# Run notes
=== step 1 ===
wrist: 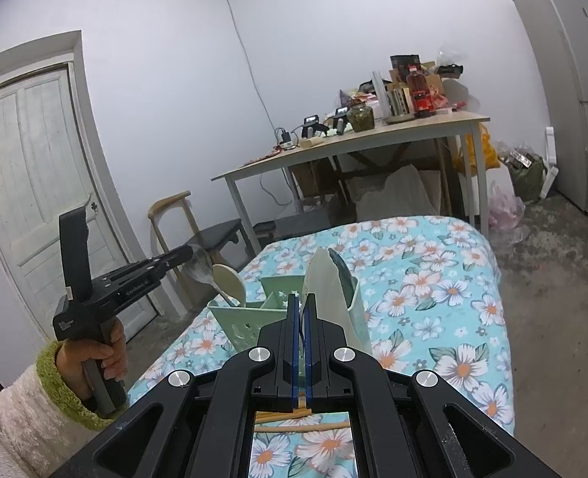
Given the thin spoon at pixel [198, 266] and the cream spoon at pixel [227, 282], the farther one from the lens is the cream spoon.
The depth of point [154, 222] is 1.3 m.
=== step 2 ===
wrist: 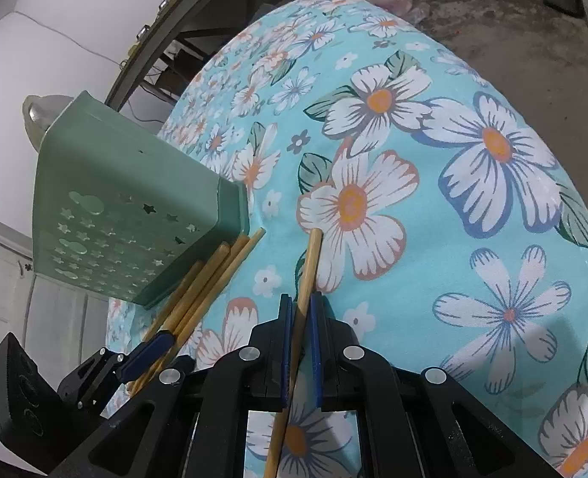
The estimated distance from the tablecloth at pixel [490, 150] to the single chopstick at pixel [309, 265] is 0.1 m.
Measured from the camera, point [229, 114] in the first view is 2.0 m away.
